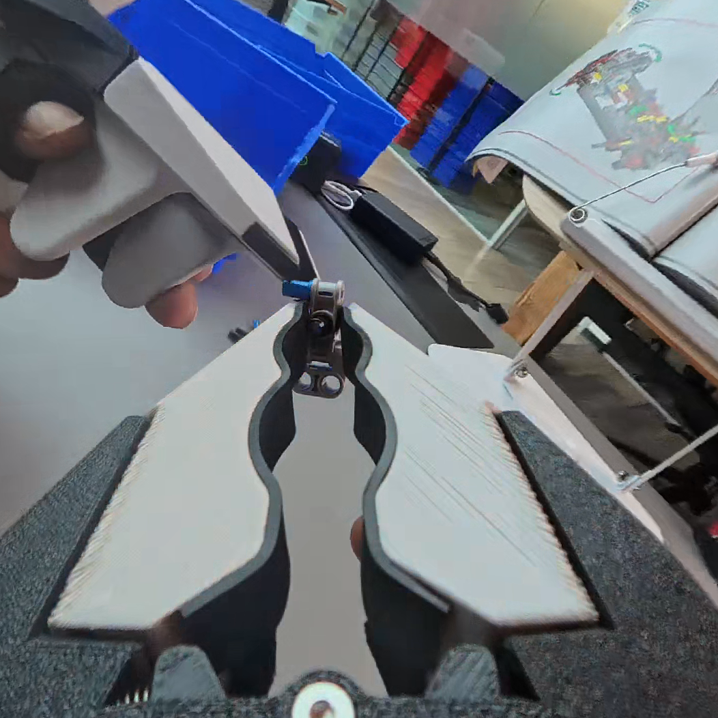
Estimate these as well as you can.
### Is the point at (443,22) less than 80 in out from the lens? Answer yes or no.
no

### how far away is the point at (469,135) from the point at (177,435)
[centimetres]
536.1 cm

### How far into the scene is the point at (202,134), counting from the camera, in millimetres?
138 mm

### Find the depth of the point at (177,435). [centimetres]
8.9 cm

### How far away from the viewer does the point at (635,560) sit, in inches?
2.9 in

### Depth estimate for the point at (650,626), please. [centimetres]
6.5 cm

